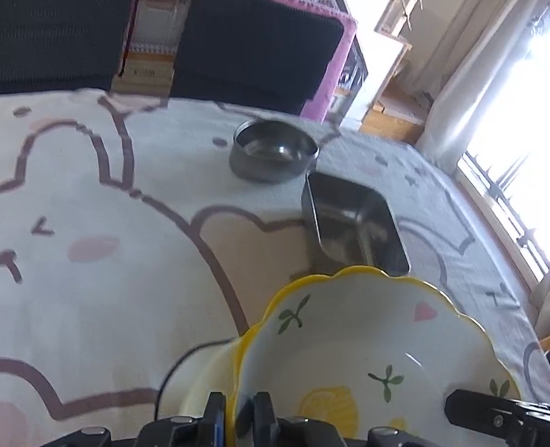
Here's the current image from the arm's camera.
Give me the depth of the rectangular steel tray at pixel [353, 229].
0.478m.
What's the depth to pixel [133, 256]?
0.337m.
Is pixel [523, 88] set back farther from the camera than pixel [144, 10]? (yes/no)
Yes.
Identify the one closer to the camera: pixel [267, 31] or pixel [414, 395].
Pixel [414, 395].
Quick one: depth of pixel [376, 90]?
2.415m.
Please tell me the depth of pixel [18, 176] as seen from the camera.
0.354m.
